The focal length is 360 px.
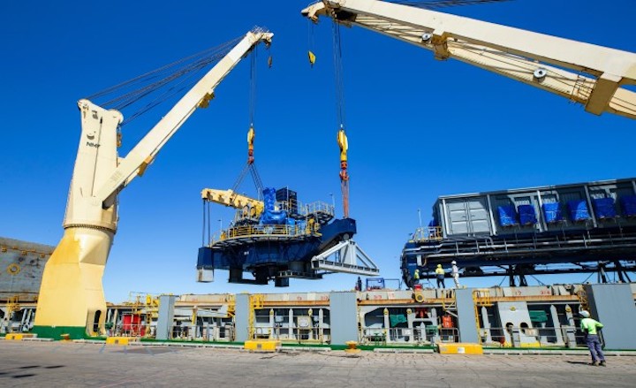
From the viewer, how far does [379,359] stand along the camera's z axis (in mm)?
13875

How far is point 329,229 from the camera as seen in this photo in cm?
3005

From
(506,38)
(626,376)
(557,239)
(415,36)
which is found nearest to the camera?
(626,376)

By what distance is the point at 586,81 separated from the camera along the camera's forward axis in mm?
18109

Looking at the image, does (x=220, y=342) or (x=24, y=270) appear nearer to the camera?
(x=220, y=342)

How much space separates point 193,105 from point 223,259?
15.5 meters

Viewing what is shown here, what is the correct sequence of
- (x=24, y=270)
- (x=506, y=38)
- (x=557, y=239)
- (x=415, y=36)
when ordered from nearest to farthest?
(x=506, y=38), (x=415, y=36), (x=557, y=239), (x=24, y=270)

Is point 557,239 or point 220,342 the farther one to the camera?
point 557,239

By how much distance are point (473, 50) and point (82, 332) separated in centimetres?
3039

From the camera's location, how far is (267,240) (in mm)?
33875

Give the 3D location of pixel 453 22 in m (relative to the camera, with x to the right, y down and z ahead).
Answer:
(7.26, -9.18, 19.36)

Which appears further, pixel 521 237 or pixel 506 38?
pixel 521 237

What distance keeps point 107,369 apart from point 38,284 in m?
38.4

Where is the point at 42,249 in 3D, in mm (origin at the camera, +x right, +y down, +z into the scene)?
(-31852, 6442, 41844)

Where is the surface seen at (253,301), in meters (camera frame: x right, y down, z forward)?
(-4.04, 6.80, 22.81)

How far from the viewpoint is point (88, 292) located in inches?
990

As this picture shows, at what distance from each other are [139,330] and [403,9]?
2766 cm

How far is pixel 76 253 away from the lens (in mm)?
25516

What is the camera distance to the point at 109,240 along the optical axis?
2748 cm

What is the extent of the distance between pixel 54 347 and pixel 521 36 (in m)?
28.6

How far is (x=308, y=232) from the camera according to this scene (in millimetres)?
33219

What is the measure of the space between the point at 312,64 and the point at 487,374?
25490mm

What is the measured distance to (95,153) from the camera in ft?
92.6
